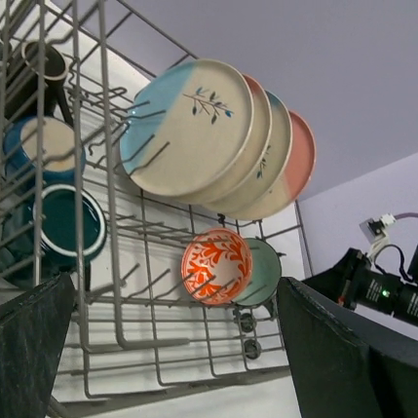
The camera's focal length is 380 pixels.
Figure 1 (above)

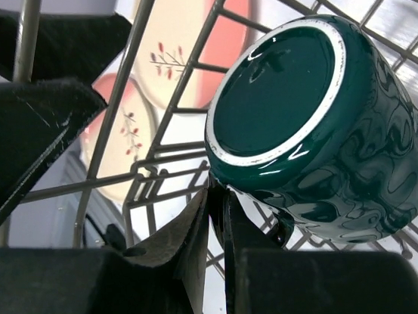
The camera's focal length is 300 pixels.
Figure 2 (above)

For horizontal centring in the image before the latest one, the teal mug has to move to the right.
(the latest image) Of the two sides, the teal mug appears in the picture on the right.
